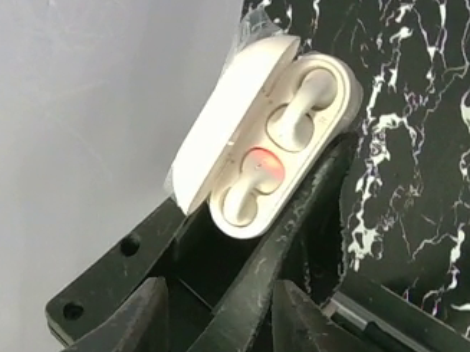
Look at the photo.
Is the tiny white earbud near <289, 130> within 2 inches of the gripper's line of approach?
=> Yes
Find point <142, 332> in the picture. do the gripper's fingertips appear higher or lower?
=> Higher
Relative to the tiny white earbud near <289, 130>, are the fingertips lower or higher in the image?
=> Lower
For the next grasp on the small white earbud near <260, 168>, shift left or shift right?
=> right
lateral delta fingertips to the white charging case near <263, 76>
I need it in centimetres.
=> 1.4 to the right
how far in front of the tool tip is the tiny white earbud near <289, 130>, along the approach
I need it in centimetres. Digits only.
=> 5.3
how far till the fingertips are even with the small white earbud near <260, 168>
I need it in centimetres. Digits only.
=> 4.9
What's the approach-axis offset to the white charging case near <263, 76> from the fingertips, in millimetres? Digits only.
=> 59
